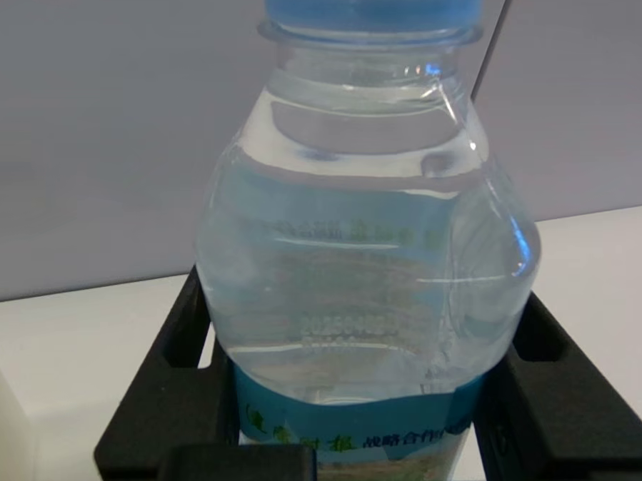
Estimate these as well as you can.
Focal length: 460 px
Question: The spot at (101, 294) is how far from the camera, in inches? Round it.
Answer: Approx. 9 in.

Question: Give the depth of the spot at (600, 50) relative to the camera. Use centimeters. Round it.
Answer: Approx. 24 cm.

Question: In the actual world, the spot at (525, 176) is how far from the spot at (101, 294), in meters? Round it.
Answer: Approx. 0.26 m.

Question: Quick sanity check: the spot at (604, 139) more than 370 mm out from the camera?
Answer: No.

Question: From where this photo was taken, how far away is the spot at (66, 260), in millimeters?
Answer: Approx. 224 mm.

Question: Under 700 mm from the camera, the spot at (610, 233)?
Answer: Yes.

